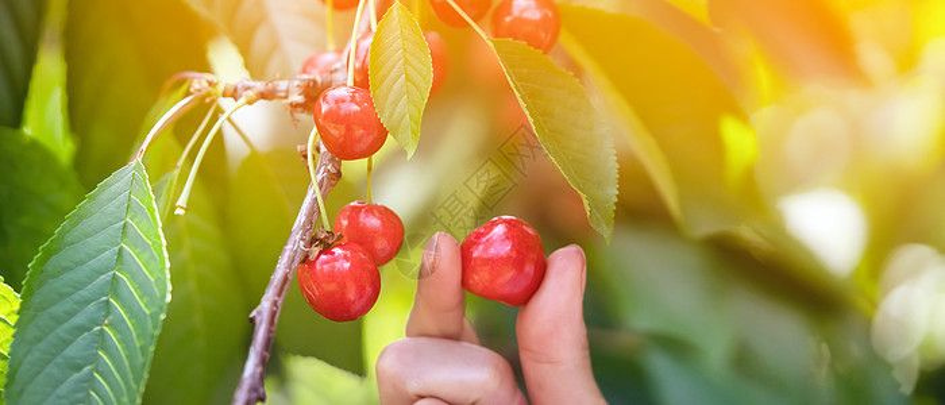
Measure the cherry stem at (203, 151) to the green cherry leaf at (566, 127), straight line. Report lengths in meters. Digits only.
0.093
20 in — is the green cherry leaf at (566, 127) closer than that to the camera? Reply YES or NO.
YES.
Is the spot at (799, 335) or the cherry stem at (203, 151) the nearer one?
cherry stem at (203, 151)
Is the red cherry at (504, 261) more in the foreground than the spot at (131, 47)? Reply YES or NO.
YES.
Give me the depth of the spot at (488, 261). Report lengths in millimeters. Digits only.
221
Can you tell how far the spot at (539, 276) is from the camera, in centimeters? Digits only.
23.4
